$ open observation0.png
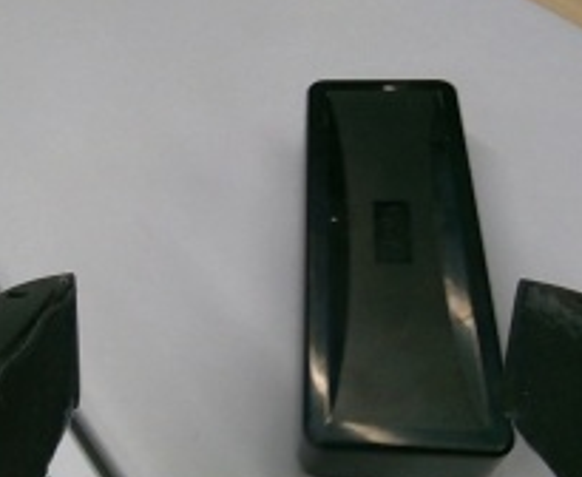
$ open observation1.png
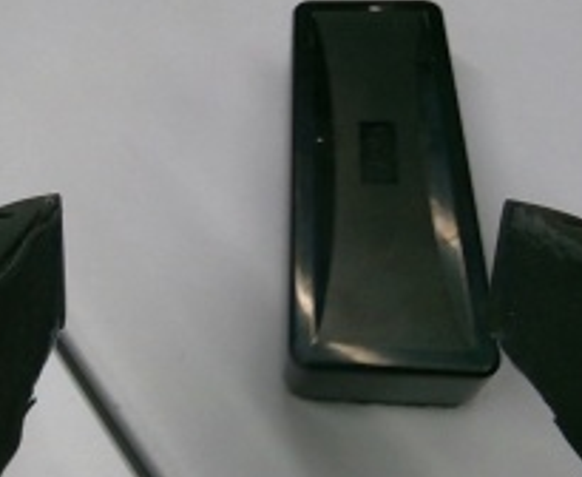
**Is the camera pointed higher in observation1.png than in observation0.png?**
No.

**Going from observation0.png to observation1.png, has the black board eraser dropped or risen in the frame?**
Risen.

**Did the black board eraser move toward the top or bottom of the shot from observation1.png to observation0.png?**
Bottom.

